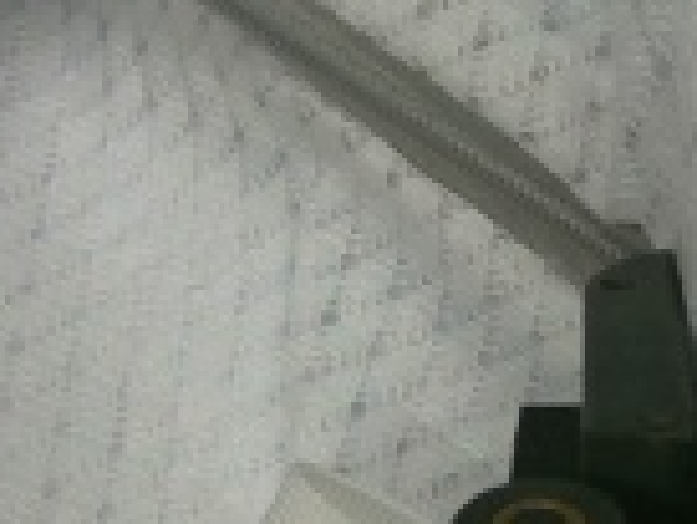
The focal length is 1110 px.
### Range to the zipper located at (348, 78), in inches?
Roughly 5.0 inches

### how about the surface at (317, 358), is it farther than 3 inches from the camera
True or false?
True

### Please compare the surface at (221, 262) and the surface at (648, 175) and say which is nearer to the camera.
The surface at (648, 175)

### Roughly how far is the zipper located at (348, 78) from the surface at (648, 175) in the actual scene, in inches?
Roughly 1.5 inches

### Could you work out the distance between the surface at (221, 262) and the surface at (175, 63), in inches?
Roughly 1.0 inches

